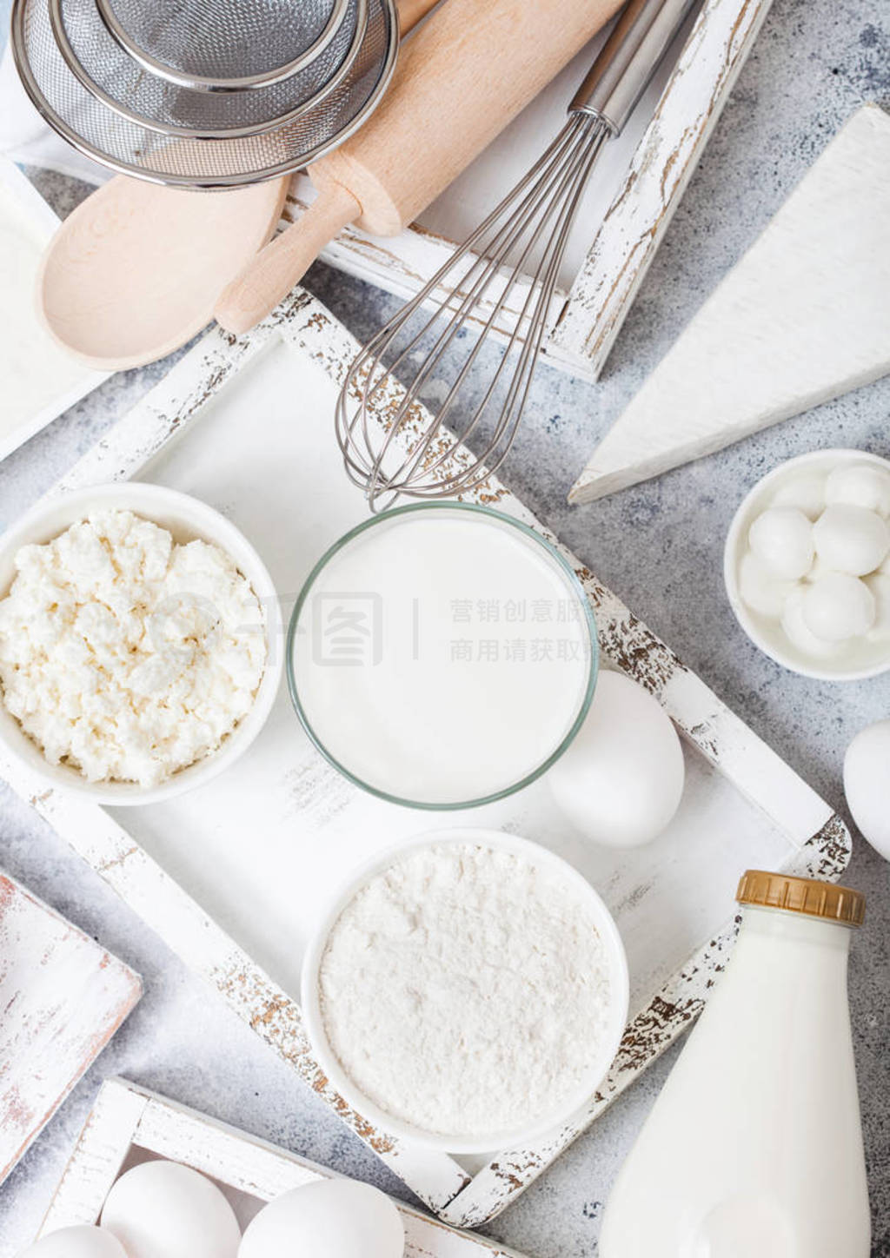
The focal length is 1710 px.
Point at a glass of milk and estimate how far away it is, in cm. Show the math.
Position in the image: (441, 654)
Edges: (289, 674), (594, 637)
Span in pixels = √((594 − 289)² + (674 − 637)²) = 307 px
Actual span ≈ 9.7 cm
Distance from the camera = focal length × actual span / span in pixels = 1710 × 9.7 / 307 = 54.0 cm
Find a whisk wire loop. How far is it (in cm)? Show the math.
Position in the image: (452, 321)
Edges: (373, 506), (595, 117)
Span in pixels = √((595 − 373)² + (506 − 117)²) = 448 px
Actual span ≈ 15.1 cm
Distance from the camera = focal length × actual span / span in pixels = 1710 × 15.1 / 448 = 57.6 cm
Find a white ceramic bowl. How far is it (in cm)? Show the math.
Position in the image: (520, 1128)
Edges: (316, 1055), (618, 938)
Span in pixels = √((618 − 316)² + (1055 − 938)²) = 324 px
Actual span ≈ 10.2 cm
Distance from the camera = focal length × actual span / span in pixels = 1710 × 10.2 / 324 = 53.8 cm
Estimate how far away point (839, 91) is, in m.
0.60
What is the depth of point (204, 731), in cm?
54.1
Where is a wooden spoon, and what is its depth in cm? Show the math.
Position in the image: (148, 266)
Edges: (47, 326), (288, 182)
Span in pixels = √((288 − 47)² + (326 − 182)²) = 281 px
Actual span ≈ 9.5 cm
Distance from the camera = focal length × actual span / span in pixels = 1710 × 9.5 / 281 = 57.8 cm
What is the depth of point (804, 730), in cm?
59.6
